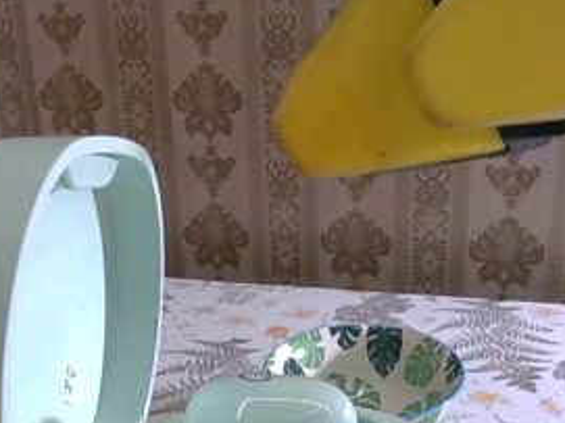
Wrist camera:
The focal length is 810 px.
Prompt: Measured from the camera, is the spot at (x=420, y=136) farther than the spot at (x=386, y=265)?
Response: No.

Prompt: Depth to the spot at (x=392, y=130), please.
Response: Approximately 19.9 centimetres.

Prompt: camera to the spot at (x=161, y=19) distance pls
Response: Approximately 76.5 centimetres.

